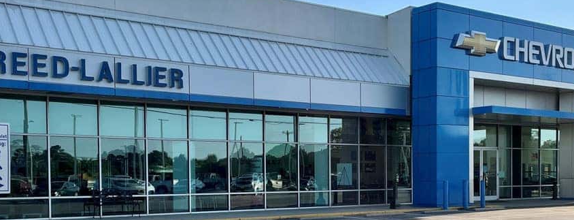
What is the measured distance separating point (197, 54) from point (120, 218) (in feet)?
17.6

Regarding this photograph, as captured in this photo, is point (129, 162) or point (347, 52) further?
point (347, 52)

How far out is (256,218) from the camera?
19.2 meters

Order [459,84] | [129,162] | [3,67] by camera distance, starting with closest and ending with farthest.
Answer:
[3,67]
[129,162]
[459,84]

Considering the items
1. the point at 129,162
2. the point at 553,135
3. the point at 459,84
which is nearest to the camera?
the point at 129,162

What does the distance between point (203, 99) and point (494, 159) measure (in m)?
14.7

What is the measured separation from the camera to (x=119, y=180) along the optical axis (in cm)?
1954

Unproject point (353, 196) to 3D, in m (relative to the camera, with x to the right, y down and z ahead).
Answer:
(2.38, 3.10, 24.39)

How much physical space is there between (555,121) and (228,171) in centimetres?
1510

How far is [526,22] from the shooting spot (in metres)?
26.6

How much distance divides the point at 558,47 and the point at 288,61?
12.1 m

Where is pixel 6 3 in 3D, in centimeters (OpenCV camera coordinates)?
(-752, -284, 1817)

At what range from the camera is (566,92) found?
29.1 meters

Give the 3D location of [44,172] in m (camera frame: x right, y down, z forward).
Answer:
(-6.48, 1.67, 18.21)

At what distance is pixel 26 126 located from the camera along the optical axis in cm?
1798

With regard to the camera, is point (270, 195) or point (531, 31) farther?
point (531, 31)

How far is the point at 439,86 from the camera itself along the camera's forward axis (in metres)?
23.9

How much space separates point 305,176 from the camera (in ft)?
76.8

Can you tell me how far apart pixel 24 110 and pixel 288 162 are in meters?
8.76

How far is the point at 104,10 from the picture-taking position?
65.4 feet

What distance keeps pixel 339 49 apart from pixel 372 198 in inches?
220

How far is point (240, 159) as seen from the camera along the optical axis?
863 inches

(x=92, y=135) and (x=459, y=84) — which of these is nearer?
(x=92, y=135)
